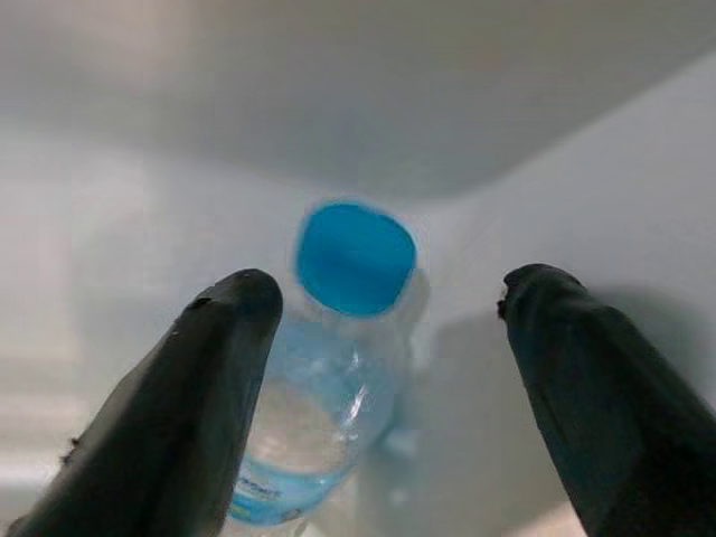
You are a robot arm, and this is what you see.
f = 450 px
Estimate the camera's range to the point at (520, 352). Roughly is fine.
The point at (520, 352) sits about 0.09 metres away.
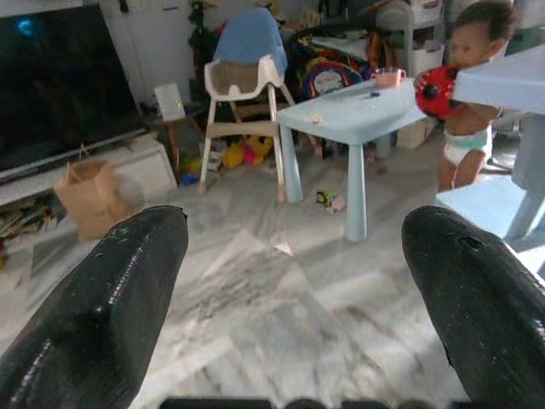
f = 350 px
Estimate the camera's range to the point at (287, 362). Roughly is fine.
The point at (287, 362) sits about 1.01 metres away.
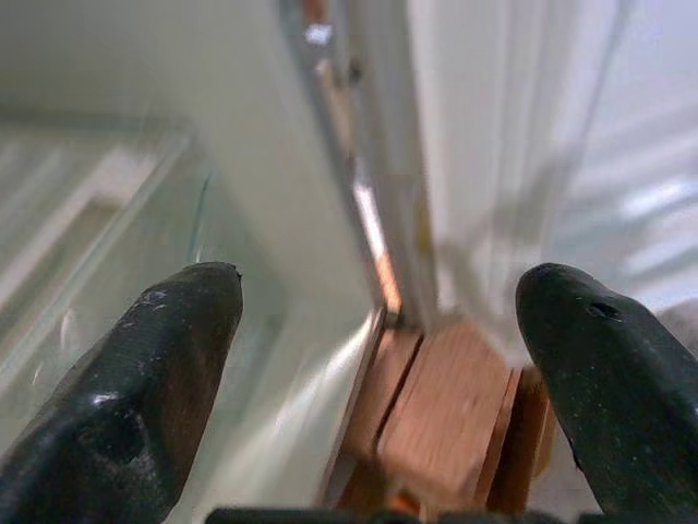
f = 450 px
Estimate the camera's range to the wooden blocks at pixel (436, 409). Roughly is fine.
The wooden blocks at pixel (436, 409) sits about 0.42 metres away.
